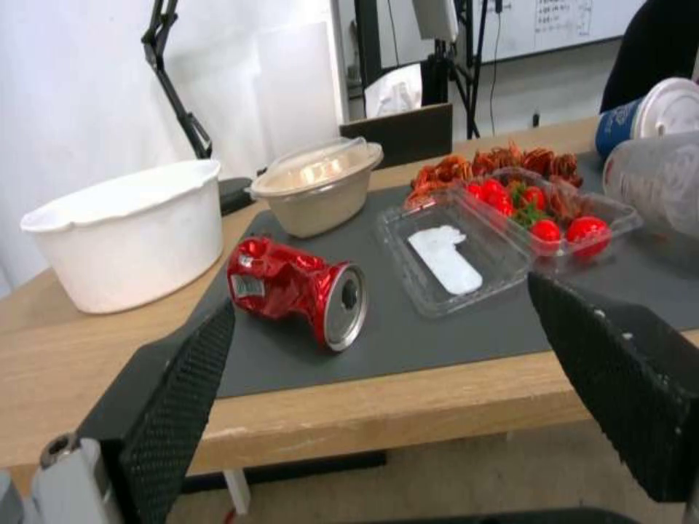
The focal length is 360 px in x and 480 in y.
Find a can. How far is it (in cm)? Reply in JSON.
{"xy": [298, 287], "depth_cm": 27.8}
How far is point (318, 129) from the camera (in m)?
0.78
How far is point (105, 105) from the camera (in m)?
0.79
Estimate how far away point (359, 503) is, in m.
1.04
